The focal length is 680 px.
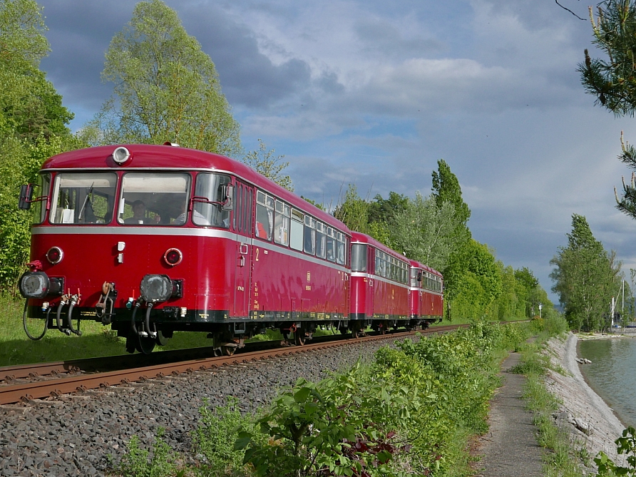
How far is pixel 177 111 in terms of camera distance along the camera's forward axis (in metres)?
31.7

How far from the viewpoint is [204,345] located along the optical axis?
17.7m

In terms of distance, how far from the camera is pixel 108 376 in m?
9.22

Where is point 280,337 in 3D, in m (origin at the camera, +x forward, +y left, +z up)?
(21.84, 1.19, -3.18)

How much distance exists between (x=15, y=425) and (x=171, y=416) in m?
1.56

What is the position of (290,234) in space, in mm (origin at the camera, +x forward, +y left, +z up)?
(14335, 574, 89)

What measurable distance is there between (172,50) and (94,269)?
2534 centimetres

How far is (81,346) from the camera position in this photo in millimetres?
15347

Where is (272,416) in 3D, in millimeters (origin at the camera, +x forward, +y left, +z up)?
(4194, 278, -1093)

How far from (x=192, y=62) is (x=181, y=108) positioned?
3.23 metres

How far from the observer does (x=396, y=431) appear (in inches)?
226

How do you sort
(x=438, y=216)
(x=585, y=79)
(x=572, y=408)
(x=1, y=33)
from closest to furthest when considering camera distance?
(x=585, y=79)
(x=572, y=408)
(x=1, y=33)
(x=438, y=216)

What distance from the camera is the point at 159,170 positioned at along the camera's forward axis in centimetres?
1087

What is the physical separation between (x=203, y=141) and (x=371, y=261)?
43.0 feet

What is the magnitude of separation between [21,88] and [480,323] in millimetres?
17317

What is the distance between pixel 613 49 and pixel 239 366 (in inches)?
346

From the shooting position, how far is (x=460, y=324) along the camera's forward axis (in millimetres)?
45141

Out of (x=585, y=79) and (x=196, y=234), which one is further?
(x=196, y=234)

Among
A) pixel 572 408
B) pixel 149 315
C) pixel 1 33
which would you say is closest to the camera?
pixel 149 315

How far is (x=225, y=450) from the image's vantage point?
621 cm

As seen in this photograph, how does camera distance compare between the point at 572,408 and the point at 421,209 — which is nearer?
the point at 572,408

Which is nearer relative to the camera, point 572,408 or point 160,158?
point 160,158

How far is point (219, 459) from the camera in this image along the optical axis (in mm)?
6098
